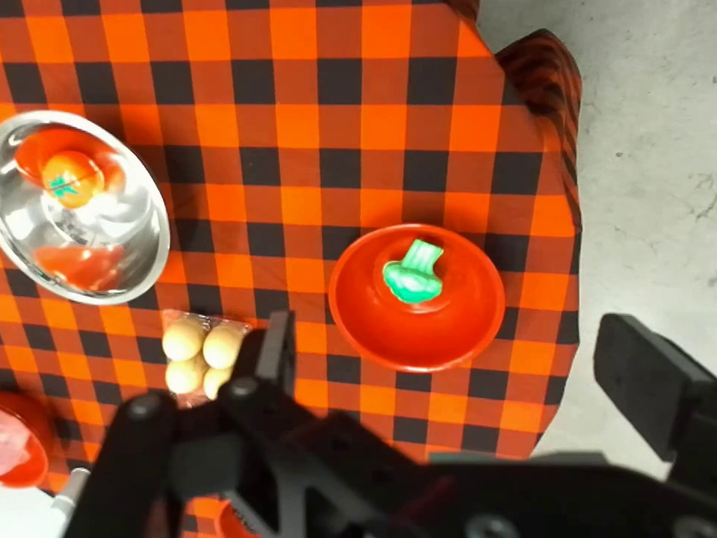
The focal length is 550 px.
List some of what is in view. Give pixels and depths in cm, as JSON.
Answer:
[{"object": "bowl", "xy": [406, 339], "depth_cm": 57.0}, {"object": "toy", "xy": [415, 282], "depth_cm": 51.4}]

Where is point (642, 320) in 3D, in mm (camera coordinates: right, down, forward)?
(708, 128, 1392)

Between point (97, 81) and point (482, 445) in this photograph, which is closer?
point (97, 81)

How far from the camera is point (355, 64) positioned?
1.579ft

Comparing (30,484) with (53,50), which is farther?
(30,484)

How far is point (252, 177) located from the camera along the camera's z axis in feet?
1.798

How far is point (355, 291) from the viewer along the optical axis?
0.557 metres

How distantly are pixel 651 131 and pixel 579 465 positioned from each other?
1.268m

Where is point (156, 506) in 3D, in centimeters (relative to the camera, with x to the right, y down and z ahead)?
(-3.1, 3.7, 8.4)

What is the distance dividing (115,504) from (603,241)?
1.378 meters

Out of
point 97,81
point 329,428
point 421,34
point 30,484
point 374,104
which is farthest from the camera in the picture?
point 30,484

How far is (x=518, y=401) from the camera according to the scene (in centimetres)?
61.8

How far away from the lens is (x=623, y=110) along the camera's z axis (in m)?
1.169

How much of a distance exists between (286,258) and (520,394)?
0.298 m

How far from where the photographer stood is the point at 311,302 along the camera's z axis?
606 millimetres

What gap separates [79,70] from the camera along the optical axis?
527 mm

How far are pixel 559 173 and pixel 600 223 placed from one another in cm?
87.9

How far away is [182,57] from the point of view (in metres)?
0.504
